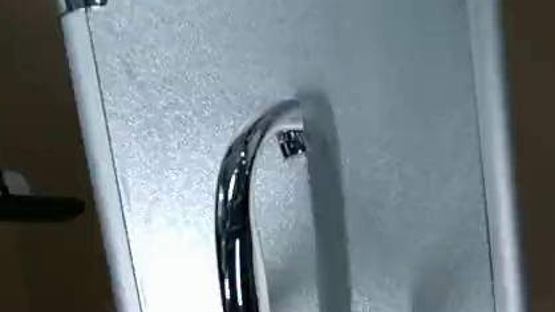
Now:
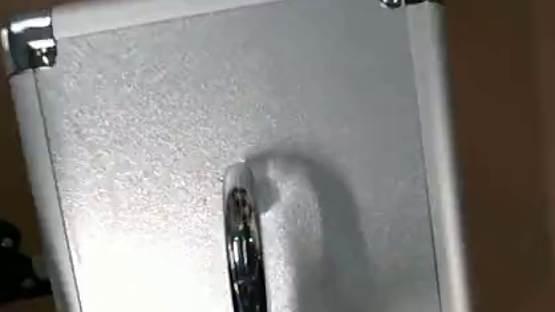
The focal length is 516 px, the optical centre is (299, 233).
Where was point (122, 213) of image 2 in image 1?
[171, 152]
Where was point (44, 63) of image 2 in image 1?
[96, 2]
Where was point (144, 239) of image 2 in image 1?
[192, 178]
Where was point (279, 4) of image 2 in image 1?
out of view
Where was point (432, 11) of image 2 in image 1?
out of view
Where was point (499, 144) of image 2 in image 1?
[535, 103]
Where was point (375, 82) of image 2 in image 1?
[425, 19]
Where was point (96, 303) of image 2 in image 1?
[145, 242]
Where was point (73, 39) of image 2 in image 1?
out of view
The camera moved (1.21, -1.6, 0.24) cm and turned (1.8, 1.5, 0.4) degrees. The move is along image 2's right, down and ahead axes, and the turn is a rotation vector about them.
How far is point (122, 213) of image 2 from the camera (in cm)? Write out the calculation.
Match in image 1: (171, 152)
Lens distortion: small
Corrected for the turn = (171, 152) rotated by (-1.8, -1.5, -0.4) degrees = (157, 169)
Shift in y = 169 - 213 = -44 px
Pixels from centre = 169 - 233 = -64 px
Depth = (focal length * move down - pixels from centre * move ahead) / shift = (516 * (-1.6) - (-64) * 0.24) / (-44) = (-825.6 - (-15.36)) / (-44) = -810.24 / (-44) = 18.4 cm
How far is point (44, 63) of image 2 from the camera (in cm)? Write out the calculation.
Match in image 1: (96, 2)
Lens distortion: small
Corrected for the turn = (96, 2) rotated by (-1.8, -1.5, -0.4) degrees = (82, 20)
Shift in y = 20 - 63 = -43 px
Pixels from centre = 20 - 233 = -213 px
Depth = (focal length * move down - pixels from centre * move ahead) / shift = (516 * (-1.6) - (-213) * 0.24) / (-43) = (-825.6 - (-51.12)) / (-43) = -774.48 / (-43) = 18.0 cm
